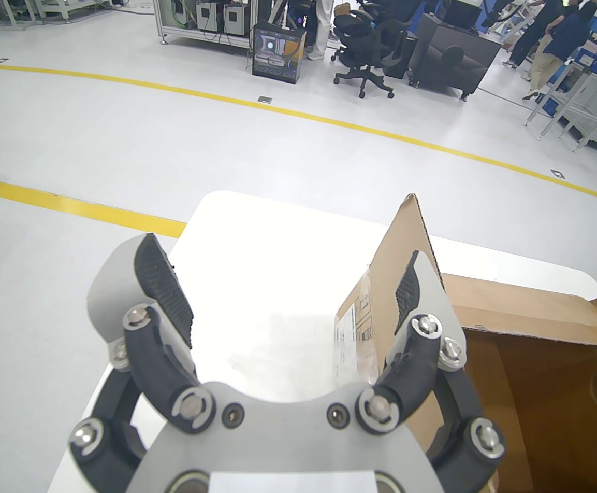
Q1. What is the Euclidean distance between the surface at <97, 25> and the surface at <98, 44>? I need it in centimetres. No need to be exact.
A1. 86 cm.

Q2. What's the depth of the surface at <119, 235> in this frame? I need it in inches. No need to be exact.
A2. 46 in.

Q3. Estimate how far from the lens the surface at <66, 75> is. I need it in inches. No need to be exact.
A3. 77 in.

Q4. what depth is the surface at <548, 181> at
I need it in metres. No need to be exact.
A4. 2.18 m.

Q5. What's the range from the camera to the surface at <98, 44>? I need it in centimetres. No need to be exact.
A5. 245 cm.

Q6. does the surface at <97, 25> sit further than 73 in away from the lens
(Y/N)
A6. Y.

